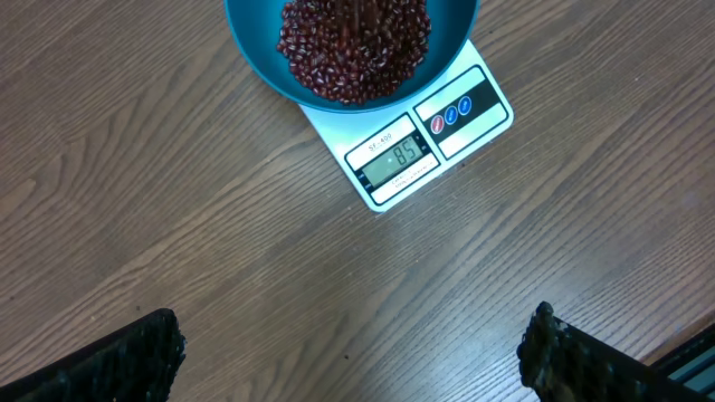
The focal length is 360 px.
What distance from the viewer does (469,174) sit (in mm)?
337

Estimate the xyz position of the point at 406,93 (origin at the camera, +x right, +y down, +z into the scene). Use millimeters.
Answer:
(34, -77, 259)

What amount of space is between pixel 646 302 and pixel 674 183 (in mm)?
113

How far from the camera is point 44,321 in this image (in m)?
0.354

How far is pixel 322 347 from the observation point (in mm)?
348

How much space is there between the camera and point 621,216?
334mm

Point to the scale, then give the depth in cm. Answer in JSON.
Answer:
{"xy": [419, 151], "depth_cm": 32.0}

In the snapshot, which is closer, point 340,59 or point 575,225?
point 340,59

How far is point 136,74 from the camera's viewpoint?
1.124 feet

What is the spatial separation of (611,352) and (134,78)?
40.6 centimetres

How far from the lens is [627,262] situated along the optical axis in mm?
335

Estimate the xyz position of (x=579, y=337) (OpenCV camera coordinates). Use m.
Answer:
(0.048, 0.029, 0.078)

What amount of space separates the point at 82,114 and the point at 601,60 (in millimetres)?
491

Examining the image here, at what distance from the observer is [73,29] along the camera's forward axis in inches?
13.51

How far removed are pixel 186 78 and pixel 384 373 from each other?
1.112ft

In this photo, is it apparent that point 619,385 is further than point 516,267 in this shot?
No

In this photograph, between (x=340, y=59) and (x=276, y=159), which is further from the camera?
(x=276, y=159)

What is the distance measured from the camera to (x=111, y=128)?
13.60 inches
